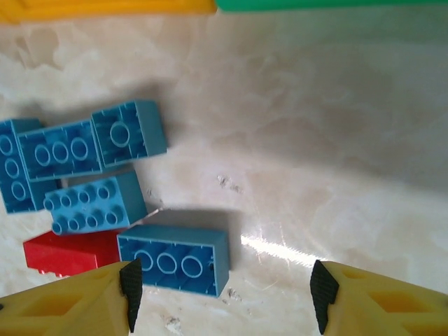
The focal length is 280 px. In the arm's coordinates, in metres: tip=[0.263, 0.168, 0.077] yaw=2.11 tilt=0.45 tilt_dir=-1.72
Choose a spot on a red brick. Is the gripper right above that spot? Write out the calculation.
Red brick: pixel (67, 253)
Where the gripper would land: (267, 213)
Gap right in the image ≈ -0.119 m
Gap up in the image ≈ -0.030 m
Image right, in the arm's axes = (cos(yaw), sin(yaw)) = (cos(2.11), sin(2.11)) = (-0.513, 0.858)
Image up, in the arm's axes = (-sin(yaw), cos(yaw)) = (-0.858, -0.513)
Move = gap right · image right + gap up · image up = -0.119 · (-0.513, 0.858) + (-0.030) · (-0.858, -0.513) = (0.087, -0.087) m
Goal = tip + move = (0.263, 0.168) + (0.087, -0.087) = (0.350, 0.081) m
Length of the move = √(0.087² + (-0.087)²) = 0.123 m
Lined up (within 0.02 m)? 0.123 ≥ 0.02, so no
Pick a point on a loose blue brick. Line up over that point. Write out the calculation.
Loose blue brick: pixel (173, 260)
Where the gripper would land: (267, 213)
Gap right in the image ≈ -0.052 m
Gap up in the image ≈ -0.030 m
Image right, in the arm's axes = (cos(yaw), sin(yaw)) = (cos(2.11), sin(2.11)) = (-0.513, 0.858)
Image up, in the arm's axes = (-sin(yaw), cos(yaw)) = (-0.858, -0.513)
Move = gap right · image right + gap up · image up = -0.052 · (-0.513, 0.858) + (-0.030) · (-0.858, -0.513) = (0.052, -0.029) m
Goal = tip + move = (0.263, 0.168) + (0.052, -0.029) = (0.315, 0.139) m
Length of the move = √(0.052² + (-0.029)²) = 0.060 m
Lined up already (within 0.02 m)? 0.060 ≥ 0.02, so no
